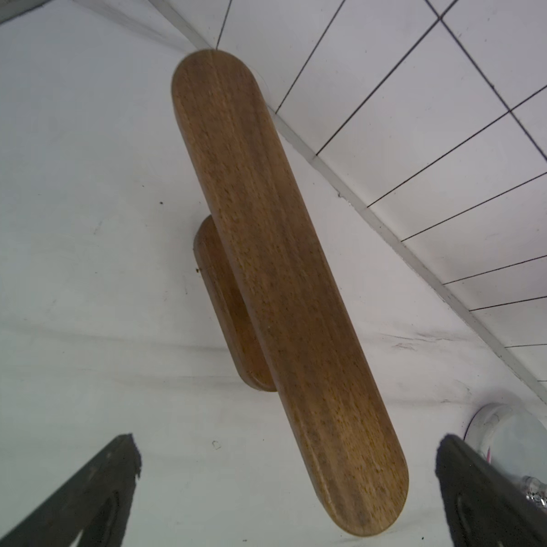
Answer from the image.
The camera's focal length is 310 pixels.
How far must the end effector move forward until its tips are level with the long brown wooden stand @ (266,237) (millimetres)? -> 89 mm
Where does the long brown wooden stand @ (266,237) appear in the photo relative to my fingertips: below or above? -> above
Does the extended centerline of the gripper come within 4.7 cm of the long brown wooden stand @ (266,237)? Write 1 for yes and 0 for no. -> 1
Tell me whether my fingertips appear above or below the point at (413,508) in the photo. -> above
